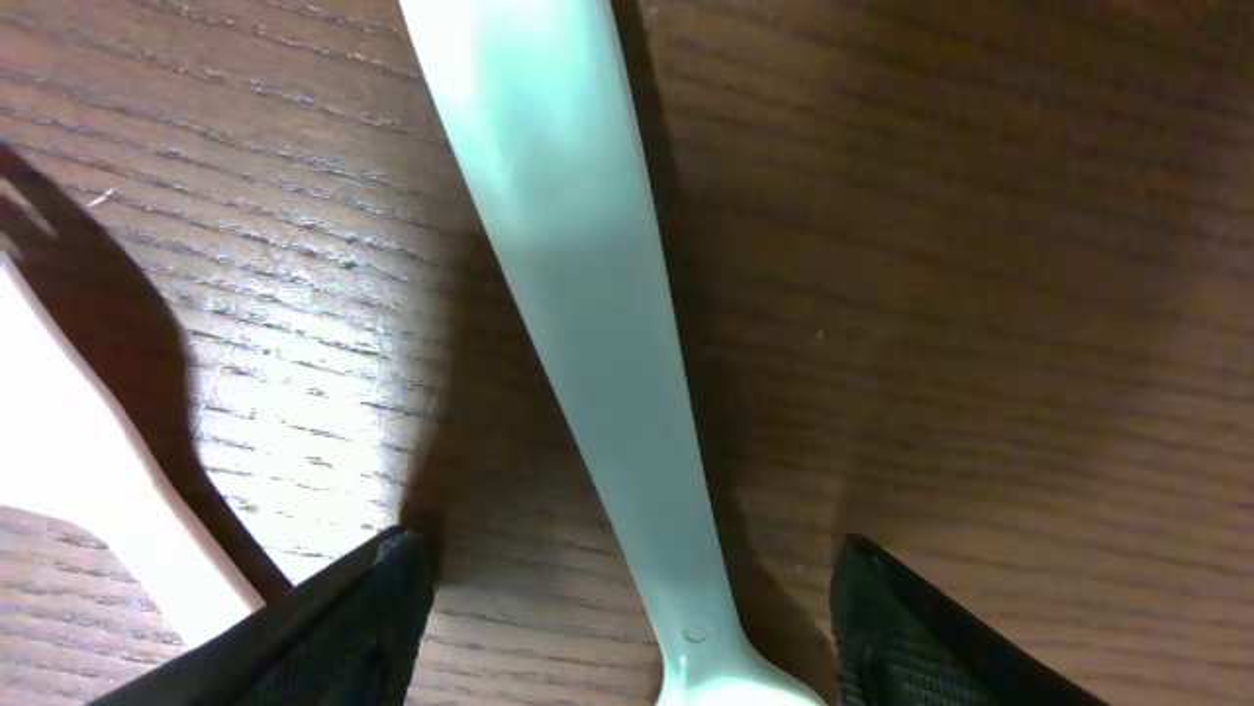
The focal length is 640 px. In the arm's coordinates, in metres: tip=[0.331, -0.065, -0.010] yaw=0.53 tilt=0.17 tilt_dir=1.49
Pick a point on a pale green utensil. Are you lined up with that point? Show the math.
Pale green utensil: pixel (571, 257)
Going straight down, the gripper lands at: (616, 563)
Error right in the image ≈ -0.006 m
Error up in the image ≈ 0.049 m
Image right, in the arm's axes = (cos(yaw), sin(yaw)) = (cos(0.53), sin(0.53)) = (0.863, 0.506)
Image up, in the arm's axes = (-sin(yaw), cos(yaw)) = (-0.506, 0.863)
Move = error right × image right + error up × image up = -0.006 × (0.863, 0.506) + 0.049 × (-0.506, 0.863) = (-0.030, 0.039) m
New position = tip + move = (0.331, -0.065) + (-0.030, 0.039) = (0.301, -0.026) m
Distance to move = √((-0.030)² + 0.039²) = 0.049 m
Lined up (within 0.02 m)? 0.049 ≥ 0.02, so no
